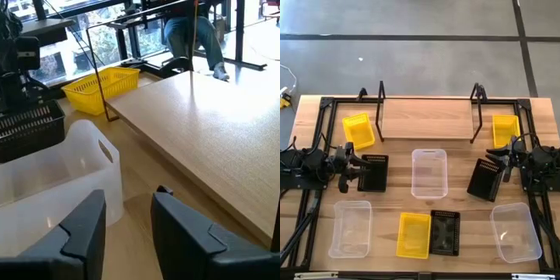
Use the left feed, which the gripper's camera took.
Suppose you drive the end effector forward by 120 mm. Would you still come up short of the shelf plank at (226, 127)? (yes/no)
yes
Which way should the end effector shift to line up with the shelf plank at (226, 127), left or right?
right
